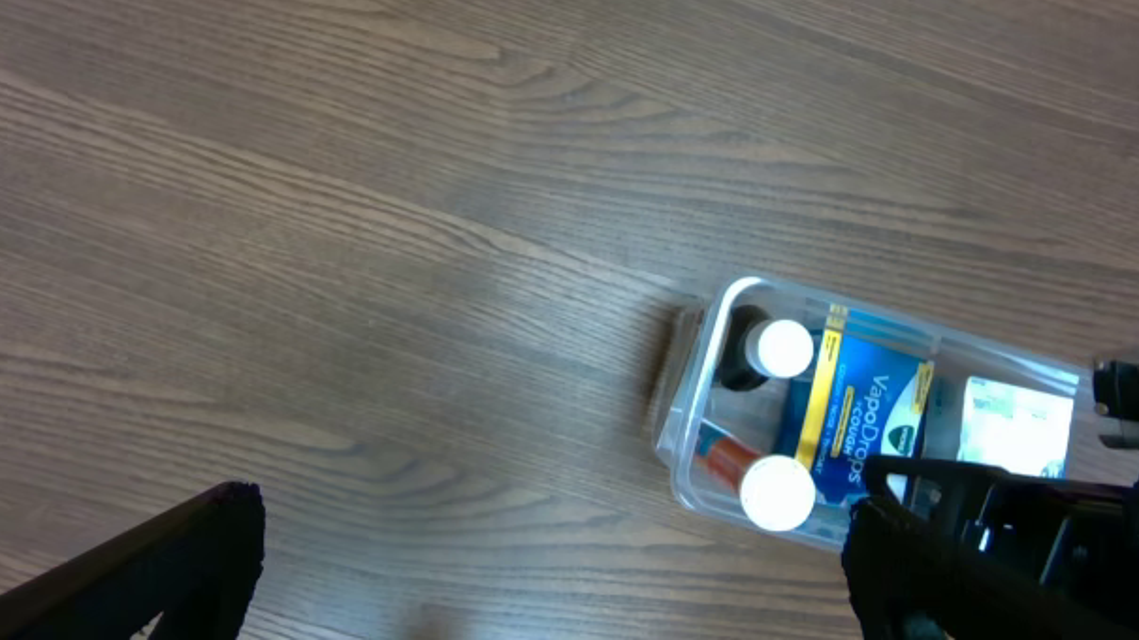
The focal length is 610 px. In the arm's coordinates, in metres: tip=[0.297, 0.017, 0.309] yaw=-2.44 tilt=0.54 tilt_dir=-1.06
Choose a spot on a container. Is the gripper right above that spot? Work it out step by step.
Container: pixel (686, 401)
Where the gripper would land: (499, 386)
Gap right in the picture ~ 0.097 m
Gap up in the picture ~ -0.002 m
Picture right, in the arm's axes = (cos(yaw), sin(yaw)) = (cos(-2.44), sin(-2.44)) = (-0.764, -0.645)
Picture up, in the arm's axes = (-sin(yaw), cos(yaw)) = (0.645, -0.764)
Move = gap right * picture right + gap up * picture up = 0.097 * (-0.764, -0.645) + (-0.002) * (0.645, -0.764) = (-0.075, -0.061) m
Goal = tip + move = (0.297, 0.017) + (-0.075, -0.061) = (0.222, -0.044) m
Distance to move = sqrt((-0.075)**2 + (-0.061)**2) = 0.097 m
Lined up (within 0.02 m)? 0.097 >= 0.02, so no
